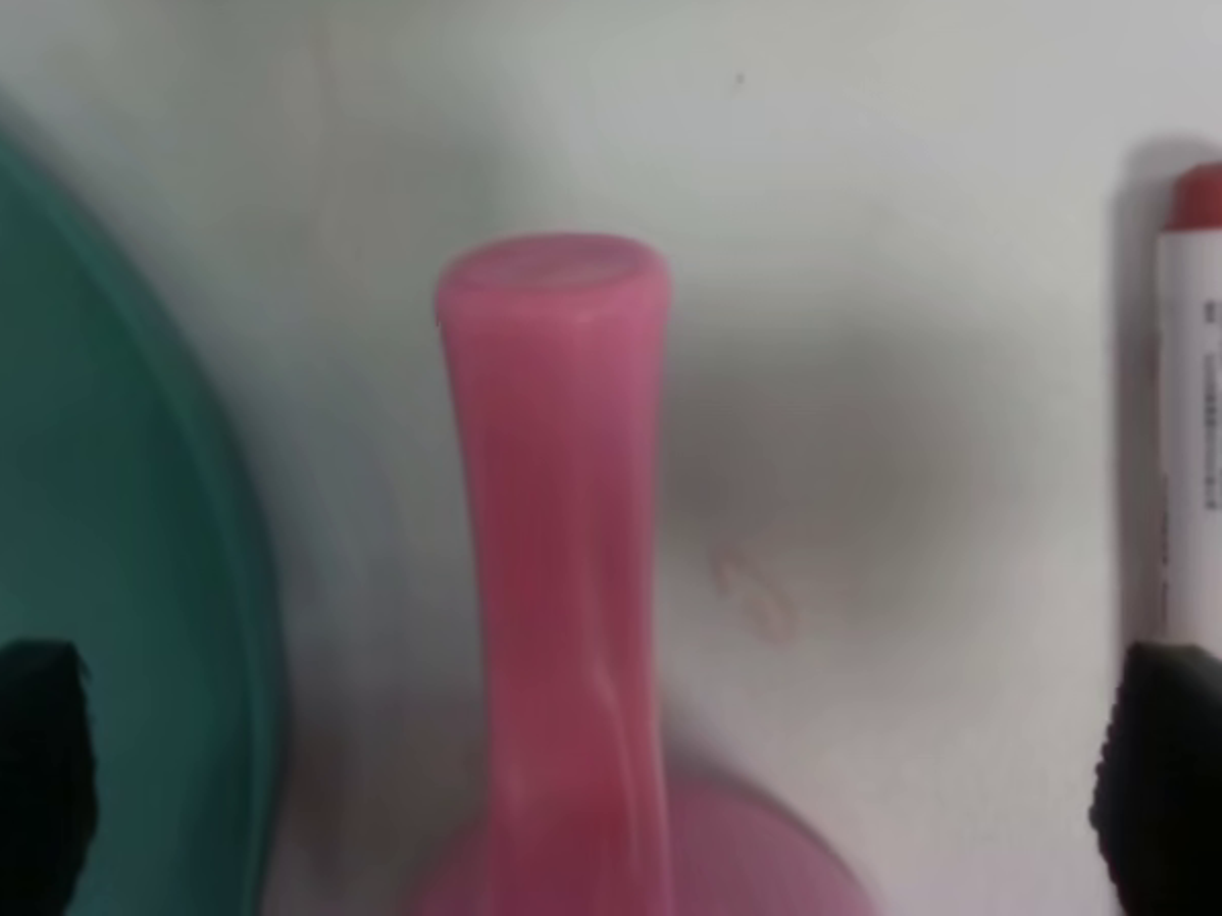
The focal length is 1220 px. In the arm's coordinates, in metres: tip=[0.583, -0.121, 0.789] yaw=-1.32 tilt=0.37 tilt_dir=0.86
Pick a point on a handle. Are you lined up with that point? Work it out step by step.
Handle: pixel (559, 549)
Where the gripper would land: (612, 749)
Error right in the image ≈ -0.002 m
Error up in the image ≈ 0.022 m
Image right, in the arm's axes = (cos(yaw), sin(yaw)) = (cos(-1.32), sin(-1.32)) = (0.248, -0.969)
Image up, in the arm's axes = (-sin(yaw), cos(yaw)) = (0.969, 0.248)
Move = error right * image right + error up * image up = -0.002 * (0.248, -0.969) + 0.022 * (0.969, 0.248) = (0.021, 0.007) m
Target = tip + move = (0.583, -0.121) + (0.021, 0.007) = (0.604, -0.114) m
Distance to move = sqrt(0.021^2 + 0.007^2) = 0.022 m
Lined up (within 0.02 m)? 0.022 >= 0.02, so no
